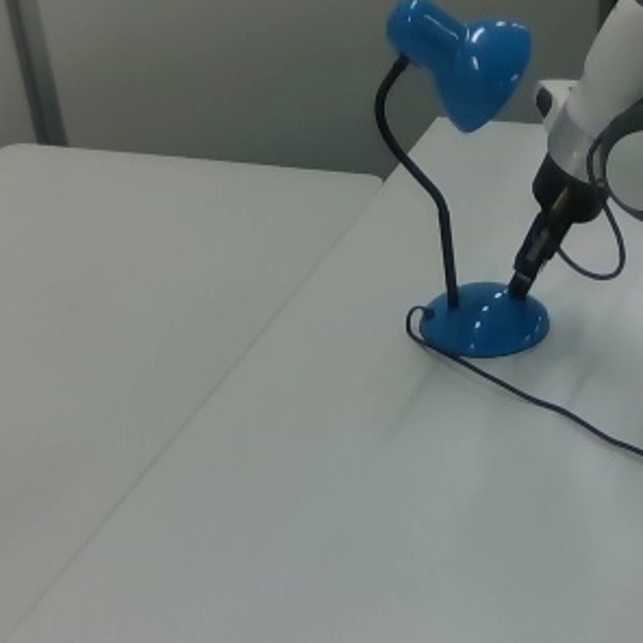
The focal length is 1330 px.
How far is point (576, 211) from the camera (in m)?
1.288
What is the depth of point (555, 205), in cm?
129.0
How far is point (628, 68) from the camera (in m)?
1.157
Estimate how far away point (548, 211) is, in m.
1.298
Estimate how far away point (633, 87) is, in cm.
116.7
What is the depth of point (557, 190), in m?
1.279
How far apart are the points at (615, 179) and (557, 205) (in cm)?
17.2
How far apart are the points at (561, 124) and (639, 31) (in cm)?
12.7
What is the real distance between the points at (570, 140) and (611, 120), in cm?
4.6
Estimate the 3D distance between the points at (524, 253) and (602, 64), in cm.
20.8
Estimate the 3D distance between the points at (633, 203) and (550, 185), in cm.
17.5
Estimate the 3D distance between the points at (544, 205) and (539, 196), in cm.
1.0
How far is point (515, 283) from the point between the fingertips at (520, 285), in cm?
1.9
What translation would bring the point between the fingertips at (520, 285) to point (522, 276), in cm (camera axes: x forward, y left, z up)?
-2.7, 0.1, 0.5
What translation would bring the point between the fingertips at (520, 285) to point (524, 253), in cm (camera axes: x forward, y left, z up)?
-10.7, 0.9, 1.7
